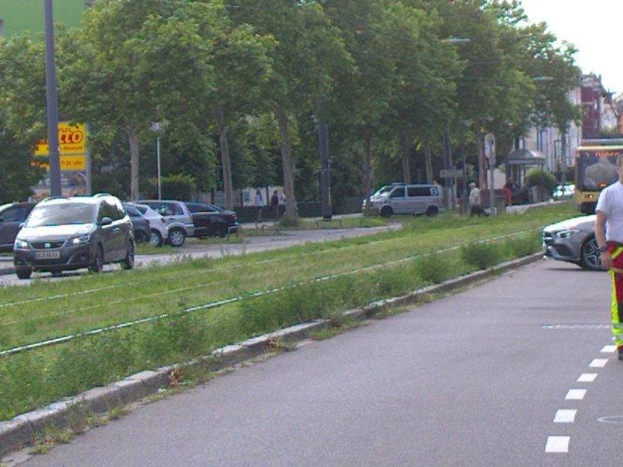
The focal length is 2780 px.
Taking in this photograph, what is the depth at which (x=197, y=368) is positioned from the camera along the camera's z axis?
20593 mm

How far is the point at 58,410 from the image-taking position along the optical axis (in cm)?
1680

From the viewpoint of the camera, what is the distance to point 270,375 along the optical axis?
71.1ft

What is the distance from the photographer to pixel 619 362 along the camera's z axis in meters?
23.3

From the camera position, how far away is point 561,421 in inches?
684

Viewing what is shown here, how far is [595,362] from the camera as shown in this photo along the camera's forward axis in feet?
77.1

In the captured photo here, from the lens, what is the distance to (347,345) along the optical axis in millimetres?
25665

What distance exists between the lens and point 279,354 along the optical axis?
24.2m

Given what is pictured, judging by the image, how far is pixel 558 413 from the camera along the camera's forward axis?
1806 centimetres
